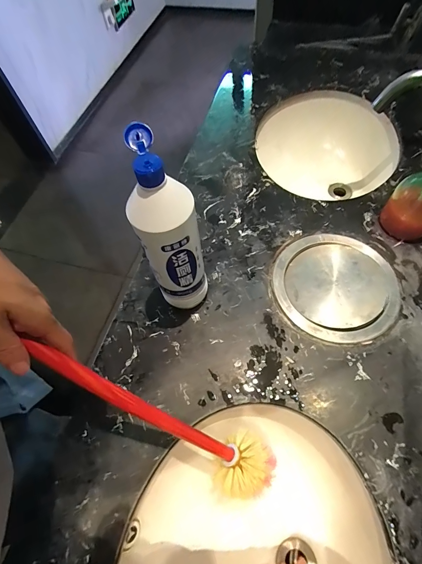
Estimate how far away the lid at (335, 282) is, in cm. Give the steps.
Edge pixels: (272, 288), (400, 288)
Real size ≈ 21.6 cm
Size in pixels = 400 − 272 = 128 px
Focal length ≈ 300 px
Depth = focal length × real size ÷ size in pixels = 300 × 21.6 ÷ 128 = 50.6 cm
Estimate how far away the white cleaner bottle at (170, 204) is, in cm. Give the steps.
Edge pixels: (125, 130), (202, 300)
Real size ≈ 23.9 cm
Size in pixels = √((202 − 125)² + (300 − 130)²) = 187 px
Depth = focal length × real size ÷ size in pixels = 300 × 23.9 ÷ 187 = 38.3 cm
